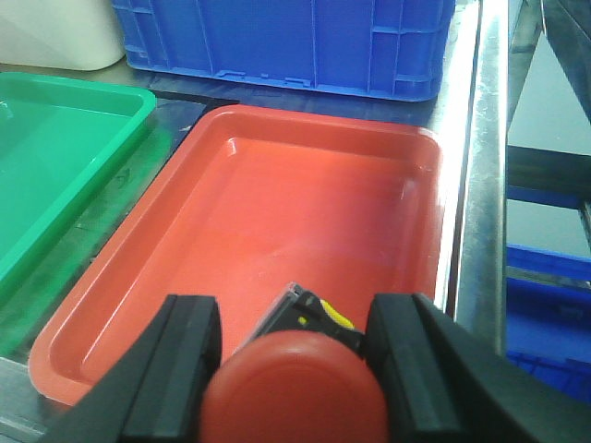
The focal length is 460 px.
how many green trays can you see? just one
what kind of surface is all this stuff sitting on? it's sitting on a dark, shiny tabletop.
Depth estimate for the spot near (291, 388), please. 8.4 centimeters
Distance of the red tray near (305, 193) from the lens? 44.1 centimeters
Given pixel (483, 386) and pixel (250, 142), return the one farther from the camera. pixel (250, 142)
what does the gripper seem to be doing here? reaching over a tray
